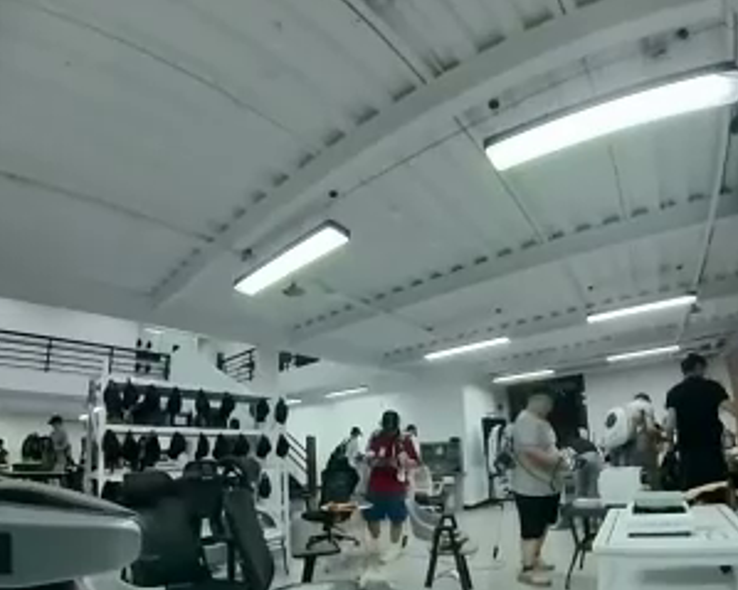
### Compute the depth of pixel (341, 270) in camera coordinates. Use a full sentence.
The camera depth at pixel (341, 270) is 3.74 metres.

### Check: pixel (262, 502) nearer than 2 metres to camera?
no

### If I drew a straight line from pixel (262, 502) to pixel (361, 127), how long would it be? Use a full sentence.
Taking depth into account, pixel (262, 502) and pixel (361, 127) are 3.63 metres apart.

